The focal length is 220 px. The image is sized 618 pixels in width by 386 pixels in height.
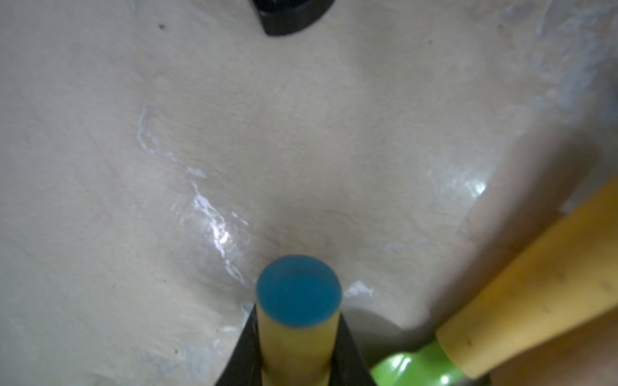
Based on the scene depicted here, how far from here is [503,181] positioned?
8.6 centimetres

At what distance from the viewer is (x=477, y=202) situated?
8.8 cm

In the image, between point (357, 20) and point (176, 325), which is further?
point (176, 325)

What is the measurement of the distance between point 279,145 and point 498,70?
86mm

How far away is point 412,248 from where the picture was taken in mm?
91

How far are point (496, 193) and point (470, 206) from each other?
0.01 metres

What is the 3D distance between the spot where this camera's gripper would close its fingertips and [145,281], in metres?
0.07

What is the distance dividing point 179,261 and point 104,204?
3.8 centimetres

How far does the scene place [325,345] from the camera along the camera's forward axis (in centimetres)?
6.5

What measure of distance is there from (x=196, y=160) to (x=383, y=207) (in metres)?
0.08

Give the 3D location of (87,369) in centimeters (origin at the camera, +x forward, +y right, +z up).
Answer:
(10.3, -10.2, -8.2)

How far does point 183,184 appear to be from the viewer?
0.09 metres

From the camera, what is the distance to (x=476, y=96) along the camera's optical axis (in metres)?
0.08

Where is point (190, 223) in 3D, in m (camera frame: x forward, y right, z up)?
(0.091, -0.046, -0.014)

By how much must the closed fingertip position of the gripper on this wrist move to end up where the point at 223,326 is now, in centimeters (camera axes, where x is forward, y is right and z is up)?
(0.3, -3.5, -0.9)

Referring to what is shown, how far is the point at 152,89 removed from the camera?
0.08 meters

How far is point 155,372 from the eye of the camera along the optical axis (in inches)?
4.05

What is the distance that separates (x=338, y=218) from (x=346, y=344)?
0.134 ft

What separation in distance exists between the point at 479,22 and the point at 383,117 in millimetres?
46

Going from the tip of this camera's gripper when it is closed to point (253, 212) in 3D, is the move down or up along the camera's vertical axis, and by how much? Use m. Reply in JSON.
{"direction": "up", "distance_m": 0.041}

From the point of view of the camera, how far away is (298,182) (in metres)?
0.09

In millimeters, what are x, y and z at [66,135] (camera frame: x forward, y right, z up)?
(87, -94, 20)

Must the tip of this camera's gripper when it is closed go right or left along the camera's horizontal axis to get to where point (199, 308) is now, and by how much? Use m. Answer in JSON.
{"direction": "left", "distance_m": 0.046}
